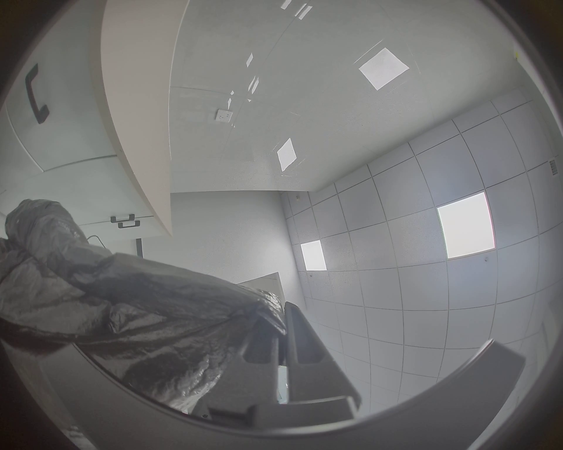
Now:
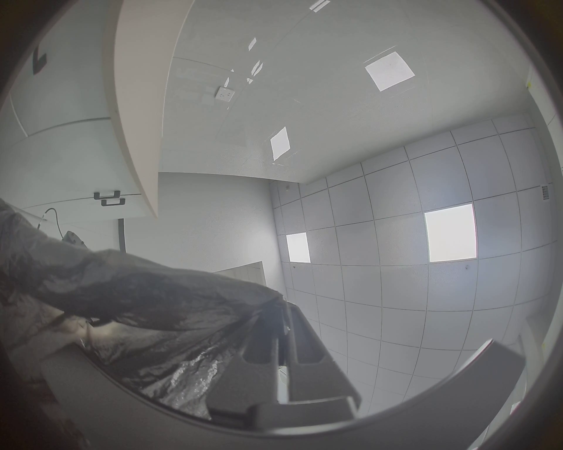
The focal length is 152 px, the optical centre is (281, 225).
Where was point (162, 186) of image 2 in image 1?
[177, 205]
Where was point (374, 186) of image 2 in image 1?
[383, 186]
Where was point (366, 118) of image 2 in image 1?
[364, 119]
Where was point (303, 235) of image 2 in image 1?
[317, 242]
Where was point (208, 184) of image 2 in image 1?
[221, 200]
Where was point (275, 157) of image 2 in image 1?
[283, 169]
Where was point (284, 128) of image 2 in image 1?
[289, 140]
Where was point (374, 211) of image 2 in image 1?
[386, 212]
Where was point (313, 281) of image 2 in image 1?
[331, 289]
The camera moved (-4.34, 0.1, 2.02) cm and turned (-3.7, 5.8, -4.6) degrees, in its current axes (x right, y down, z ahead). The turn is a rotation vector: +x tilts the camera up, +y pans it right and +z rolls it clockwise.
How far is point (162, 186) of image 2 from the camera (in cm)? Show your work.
In image 1: (177, 205)
Lens distortion: too large to triangulate
Depth by eye ≈ 188.5 cm
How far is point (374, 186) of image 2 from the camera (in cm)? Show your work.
In image 1: (383, 186)
Lens distortion: too large to triangulate
Depth by eye ≈ 168.7 cm
